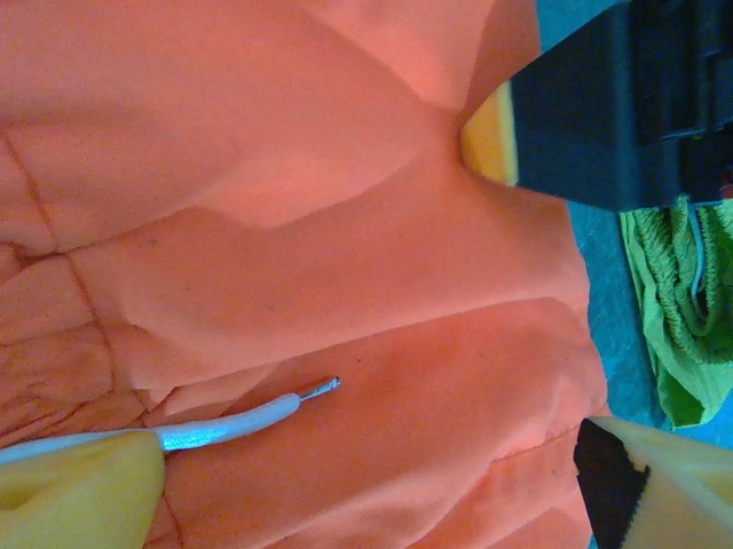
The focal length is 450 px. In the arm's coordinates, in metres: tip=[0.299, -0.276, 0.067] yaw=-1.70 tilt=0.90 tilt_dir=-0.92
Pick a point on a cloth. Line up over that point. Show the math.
Cloth: at (680, 252)
Where the gripper would land: (286, 421)
Error right in the picture ≈ 0.328 m
Error up in the picture ≈ 0.081 m
Picture right, in the arm's axes = (cos(yaw), sin(yaw)) = (cos(-1.70), sin(-1.70)) = (-0.129, -0.992)
Picture up, in the arm's axes = (-sin(yaw), cos(yaw)) = (0.992, -0.129)
Move = error right · picture right + error up · picture up = 0.328 · (-0.129, -0.992) + 0.081 · (0.992, -0.129) = (0.038, -0.336) m
Goal = tip + move = (0.299, -0.276) + (0.038, -0.336) = (0.337, -0.612) m
Distance to move = √(0.038² + (-0.336)²) = 0.338 m
Lined up to begin with (within 0.02 m)? 0.338 ≥ 0.02, so no
